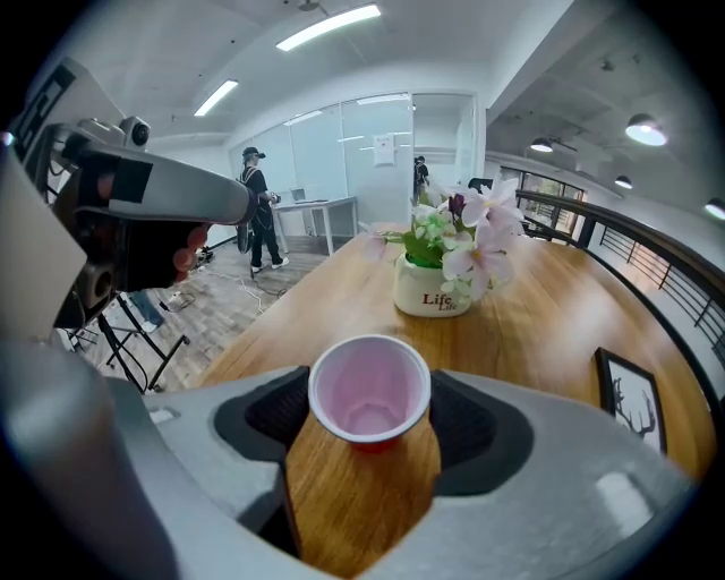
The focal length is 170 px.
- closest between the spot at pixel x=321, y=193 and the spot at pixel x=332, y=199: The spot at pixel x=332, y=199
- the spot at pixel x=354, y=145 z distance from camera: 2.3 m
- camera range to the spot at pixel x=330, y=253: 2.5 m
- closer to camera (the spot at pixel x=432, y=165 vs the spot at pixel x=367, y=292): The spot at pixel x=367, y=292
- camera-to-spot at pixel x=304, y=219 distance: 3.3 m
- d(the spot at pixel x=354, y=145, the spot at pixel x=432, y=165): 1.9 m
